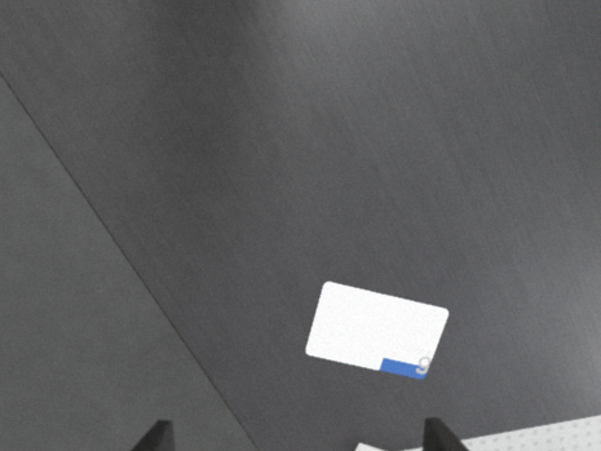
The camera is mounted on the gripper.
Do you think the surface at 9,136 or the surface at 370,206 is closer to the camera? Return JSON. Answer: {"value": "surface at 370,206"}
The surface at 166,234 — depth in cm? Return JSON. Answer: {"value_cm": 26.3}
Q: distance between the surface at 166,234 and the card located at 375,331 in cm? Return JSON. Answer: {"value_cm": 15.2}
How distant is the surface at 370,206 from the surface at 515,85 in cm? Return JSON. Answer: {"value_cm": 10.7}
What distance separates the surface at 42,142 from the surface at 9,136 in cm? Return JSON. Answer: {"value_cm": 7.7}
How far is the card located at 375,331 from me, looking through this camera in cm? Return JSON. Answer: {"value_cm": 27.7}
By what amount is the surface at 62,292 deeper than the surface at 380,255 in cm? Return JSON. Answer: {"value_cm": 82.9}
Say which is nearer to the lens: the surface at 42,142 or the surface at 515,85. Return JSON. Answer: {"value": "surface at 515,85"}
